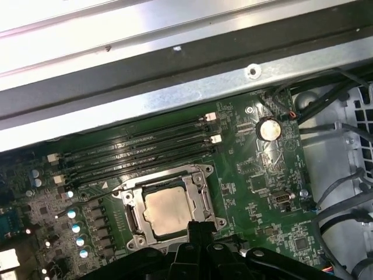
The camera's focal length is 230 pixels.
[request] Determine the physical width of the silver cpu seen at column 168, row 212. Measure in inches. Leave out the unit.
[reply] 1.8
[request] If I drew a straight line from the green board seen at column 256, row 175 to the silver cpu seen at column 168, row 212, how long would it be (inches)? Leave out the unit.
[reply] 3.7
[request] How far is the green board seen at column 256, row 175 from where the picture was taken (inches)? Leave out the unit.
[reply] 9.1
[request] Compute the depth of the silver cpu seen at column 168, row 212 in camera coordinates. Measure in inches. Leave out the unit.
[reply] 8.8
